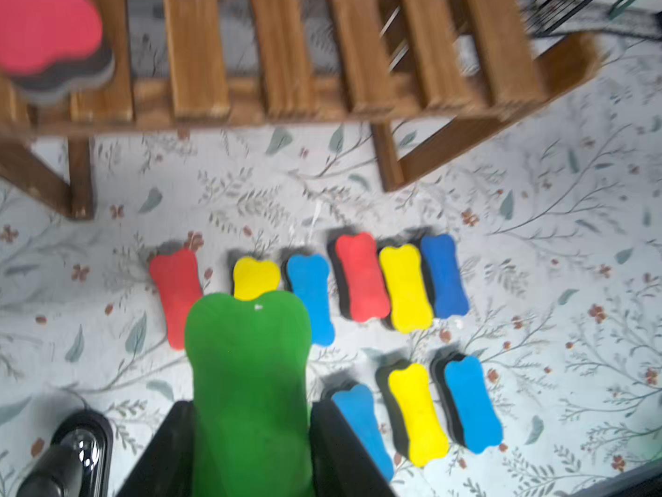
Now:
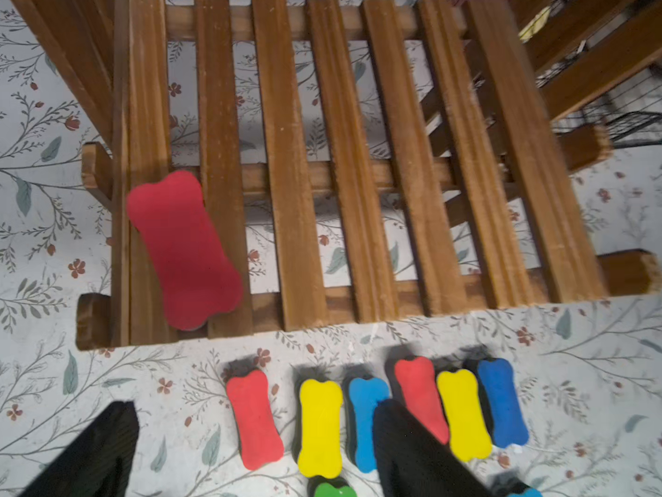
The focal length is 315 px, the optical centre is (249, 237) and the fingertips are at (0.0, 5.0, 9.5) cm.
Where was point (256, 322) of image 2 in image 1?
[140, 111]
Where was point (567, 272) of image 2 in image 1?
[506, 71]
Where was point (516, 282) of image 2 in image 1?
[450, 77]
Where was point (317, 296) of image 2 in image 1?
[216, 77]
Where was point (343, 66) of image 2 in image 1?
out of view
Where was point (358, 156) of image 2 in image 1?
out of view
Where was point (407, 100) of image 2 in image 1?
out of view
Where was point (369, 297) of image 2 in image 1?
[281, 85]
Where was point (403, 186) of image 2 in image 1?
out of view
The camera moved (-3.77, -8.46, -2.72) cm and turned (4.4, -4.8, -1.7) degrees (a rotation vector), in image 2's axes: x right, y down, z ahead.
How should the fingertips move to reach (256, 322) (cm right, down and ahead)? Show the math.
Match in image 1: (140, 111)
Lens distortion: small
Corrected for the turn = (140, 111) rotated by (-4.4, 4.8, 1.7) degrees = (174, 138)
Parallax in y = 138 − 322 = -184 px
Pixels from centre = 138 − 237 = -99 px
Depth = (focal length × move down − pixels from centre × move ahead) ÷ parallax = (315 × (-8.46) − (-99) × (-2.72)) ÷ (-184) = (-2664.9 − 269.28) ÷ (-184) = -2934.18 ÷ (-184) = 15.9 cm
Right of the camera ≈ 0.3 cm
Down from the camera ≈ 4.0 cm
Offset = (right, down, depth) − fingertips = (0.3, 4.0, 15.9) − (0.0, 5.0, 9.5) = (0.3, -1.0, 6.4) cm
Between the fingers? no
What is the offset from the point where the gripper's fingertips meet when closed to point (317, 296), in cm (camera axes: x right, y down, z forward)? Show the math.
Match in image 1: (216, 77)
Lens distortion: small
Corrected for the turn = (216, 77) rotated by (-4.4, 4.8, 1.7) degrees = (247, 107)
Parallax in y = 107 − 296 = -189 px
Pixels from centre = 107 − 237 = -130 px
Depth = (focal length × move down − pixels from centre × move ahead) ÷ parallax = (315 × (-8.46) − (-130) × (-2.72)) ÷ (-189) = (-2664.9 − 353.6) ÷ (-189) = -3018.5 ÷ (-189) = 16.0 cm
Right of the camera ≈ 3.4 cm
Down from the camera ≈ 2.8 cm
Offset = (right, down, depth) − fingertips = (3.4, 2.8, 16.0) − (0.0, 5.0, 9.5) = (3.4, -2.2, 6.5) cm
Between the fingers? no
